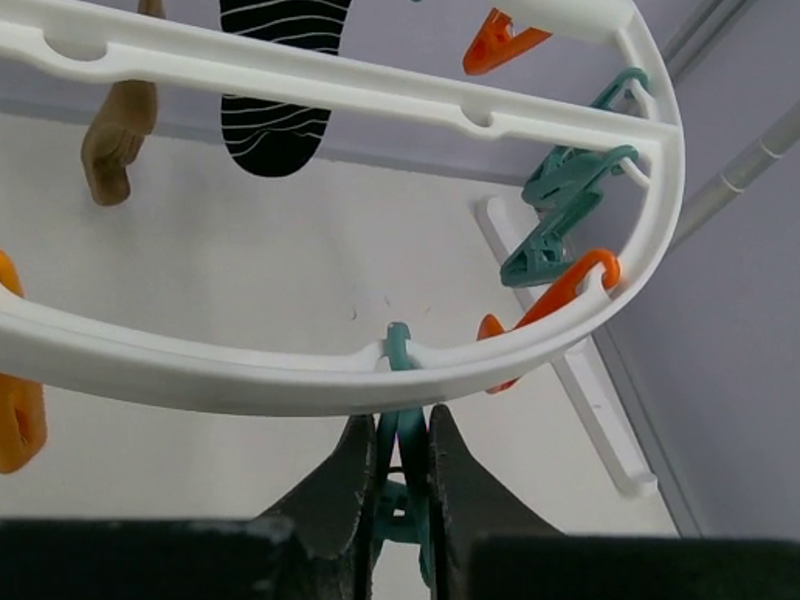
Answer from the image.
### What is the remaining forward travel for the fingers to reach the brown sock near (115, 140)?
Approx. 11.5 in.

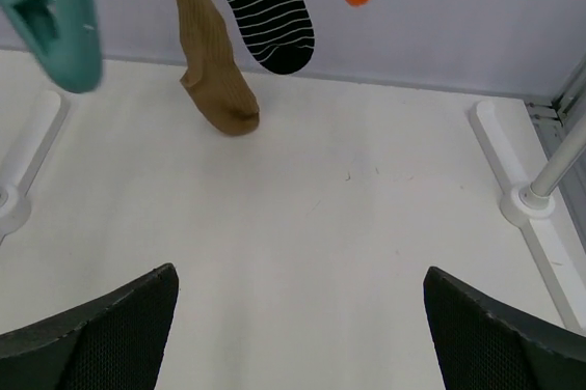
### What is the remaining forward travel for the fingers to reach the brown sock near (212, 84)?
Approx. 13.5 in.

